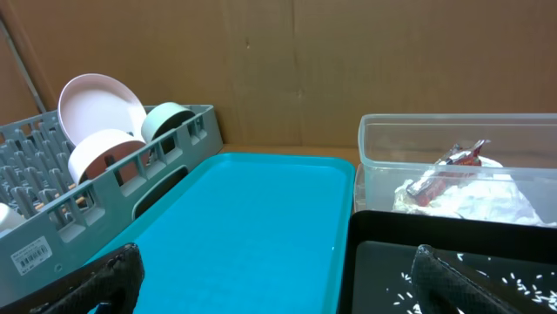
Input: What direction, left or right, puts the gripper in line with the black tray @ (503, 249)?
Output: right
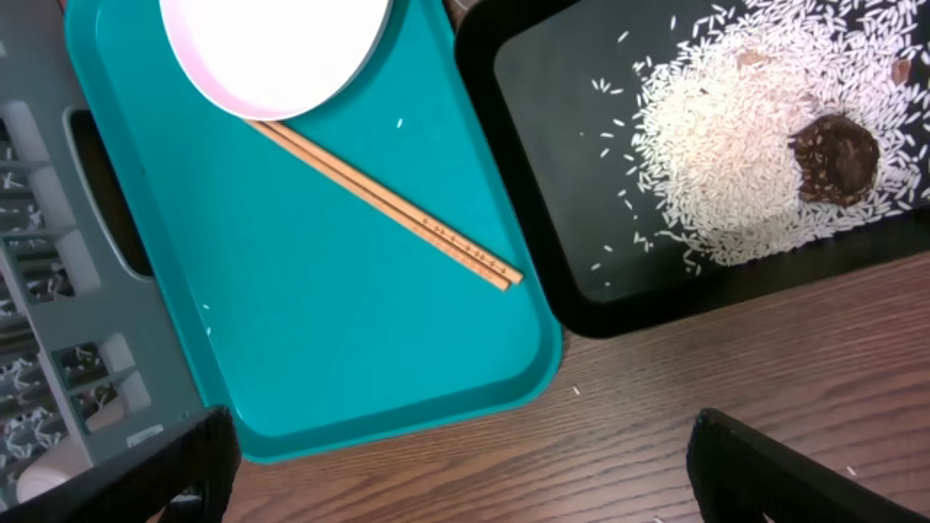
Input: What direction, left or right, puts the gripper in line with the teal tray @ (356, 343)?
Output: left
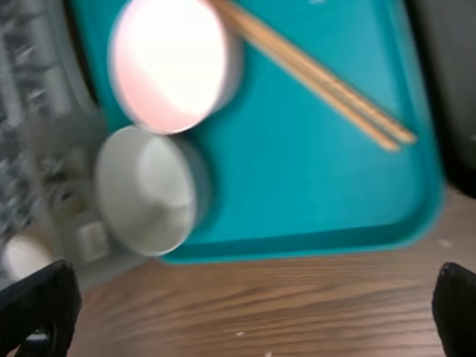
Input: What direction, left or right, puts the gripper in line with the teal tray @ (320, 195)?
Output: right
